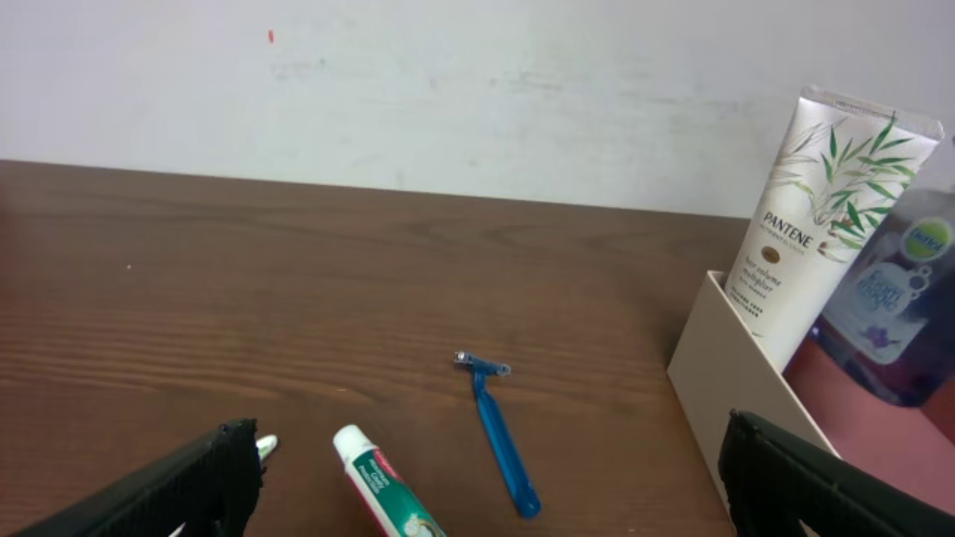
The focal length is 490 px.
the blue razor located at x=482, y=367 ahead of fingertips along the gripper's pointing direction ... 21 cm.
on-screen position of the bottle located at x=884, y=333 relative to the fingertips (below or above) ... Above.
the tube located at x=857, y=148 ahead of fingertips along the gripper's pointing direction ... 16 cm.
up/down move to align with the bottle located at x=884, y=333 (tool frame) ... Down 7 cm.
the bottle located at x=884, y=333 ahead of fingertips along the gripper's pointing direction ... 15 cm.
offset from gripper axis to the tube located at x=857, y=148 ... Right 18 cm, up 2 cm.
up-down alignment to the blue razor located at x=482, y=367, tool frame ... Down 15 cm.
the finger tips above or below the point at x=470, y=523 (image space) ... Above.
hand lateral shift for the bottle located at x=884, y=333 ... Right 22 cm.
